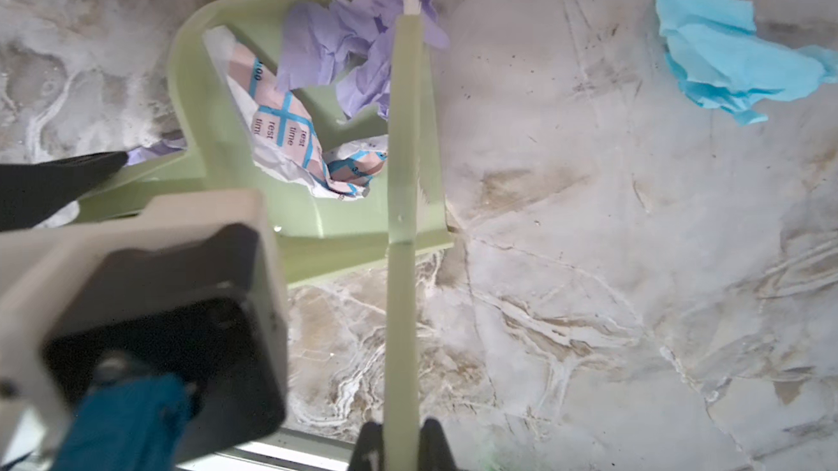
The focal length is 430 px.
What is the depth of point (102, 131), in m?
0.222
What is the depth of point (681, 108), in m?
0.214
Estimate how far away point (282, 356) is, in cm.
8.3
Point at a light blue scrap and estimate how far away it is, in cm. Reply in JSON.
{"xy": [731, 70], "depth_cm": 19.3}
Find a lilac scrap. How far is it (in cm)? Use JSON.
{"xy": [344, 30], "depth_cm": 18.7}
